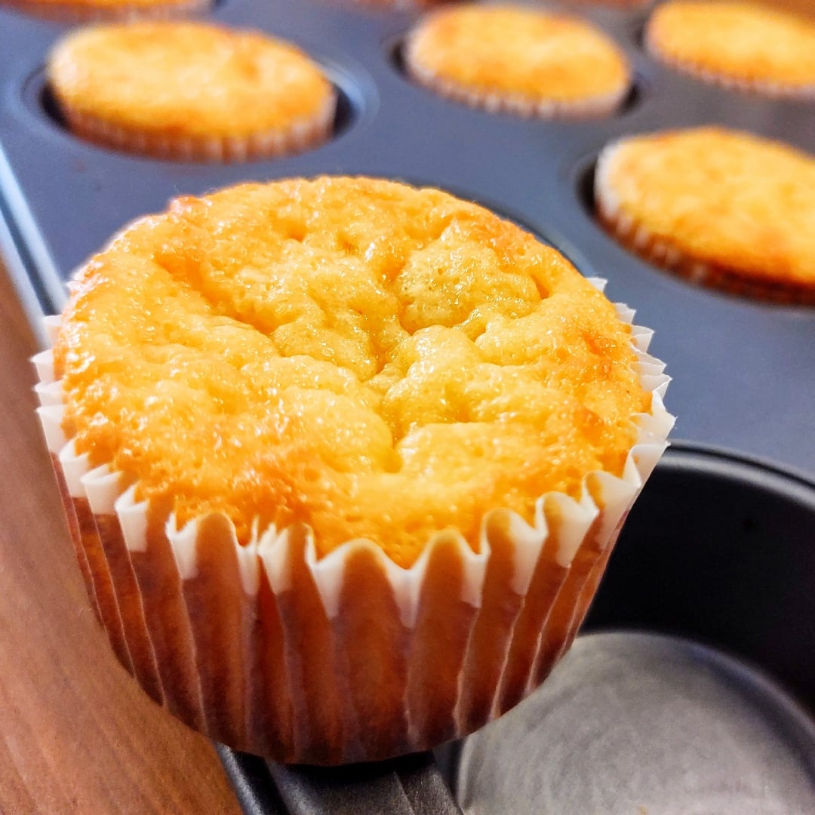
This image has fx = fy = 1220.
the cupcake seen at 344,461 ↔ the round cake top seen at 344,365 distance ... 2 cm
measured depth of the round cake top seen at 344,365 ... 14 cm
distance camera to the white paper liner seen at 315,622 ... 13 cm
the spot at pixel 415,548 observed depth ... 13 cm
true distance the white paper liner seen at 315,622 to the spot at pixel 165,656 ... 2 cm
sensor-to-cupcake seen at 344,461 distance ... 13 cm
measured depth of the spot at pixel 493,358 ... 15 cm
